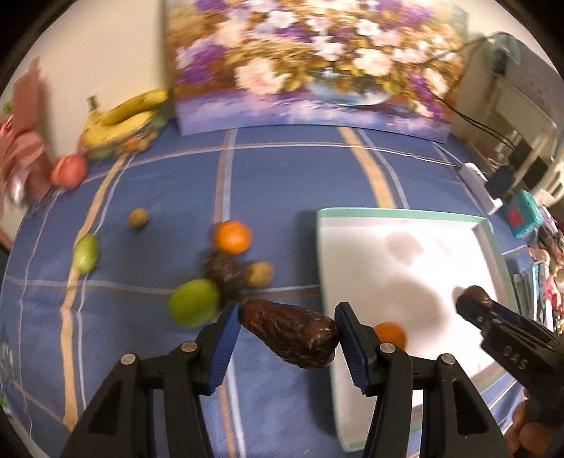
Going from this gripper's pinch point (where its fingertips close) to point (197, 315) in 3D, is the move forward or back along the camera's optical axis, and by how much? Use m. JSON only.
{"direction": "forward", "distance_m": 0.032}

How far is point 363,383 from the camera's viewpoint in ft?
0.205

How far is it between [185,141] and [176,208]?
16.2 cm

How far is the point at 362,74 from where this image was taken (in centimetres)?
27.4

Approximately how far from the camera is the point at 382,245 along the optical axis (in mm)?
235

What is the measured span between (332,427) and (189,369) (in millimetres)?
164

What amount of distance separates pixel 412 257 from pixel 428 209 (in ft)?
0.311

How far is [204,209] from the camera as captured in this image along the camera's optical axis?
0.247 m

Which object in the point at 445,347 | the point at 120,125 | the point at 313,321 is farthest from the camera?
the point at 120,125

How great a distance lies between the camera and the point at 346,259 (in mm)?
224

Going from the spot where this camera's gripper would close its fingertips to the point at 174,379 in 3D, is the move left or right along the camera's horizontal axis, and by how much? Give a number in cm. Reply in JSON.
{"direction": "left", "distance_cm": 3.6}

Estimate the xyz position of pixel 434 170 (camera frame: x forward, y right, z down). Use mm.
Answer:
(319, 283, -147)

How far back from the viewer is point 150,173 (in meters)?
0.280

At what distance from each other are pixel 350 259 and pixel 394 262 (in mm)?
55

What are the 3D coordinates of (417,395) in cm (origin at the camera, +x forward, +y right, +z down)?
(15.2, 13.6, 15.2)

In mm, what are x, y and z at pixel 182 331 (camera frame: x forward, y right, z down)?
(181, -99, 81)

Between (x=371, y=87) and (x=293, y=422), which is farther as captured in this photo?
(x=371, y=87)

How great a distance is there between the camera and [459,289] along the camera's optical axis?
0.209m

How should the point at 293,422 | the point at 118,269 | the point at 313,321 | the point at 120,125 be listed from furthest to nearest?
1. the point at 120,125
2. the point at 118,269
3. the point at 293,422
4. the point at 313,321

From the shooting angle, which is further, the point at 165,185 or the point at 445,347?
the point at 165,185

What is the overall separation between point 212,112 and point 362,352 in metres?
0.396

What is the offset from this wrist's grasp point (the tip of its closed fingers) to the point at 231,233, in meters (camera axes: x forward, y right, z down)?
(0.074, -0.052, -0.049)

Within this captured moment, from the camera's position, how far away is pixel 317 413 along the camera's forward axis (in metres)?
0.151

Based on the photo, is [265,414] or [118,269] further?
[118,269]

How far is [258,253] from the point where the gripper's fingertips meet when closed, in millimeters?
102

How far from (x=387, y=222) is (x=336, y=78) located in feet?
0.880

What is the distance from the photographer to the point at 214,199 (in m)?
0.255
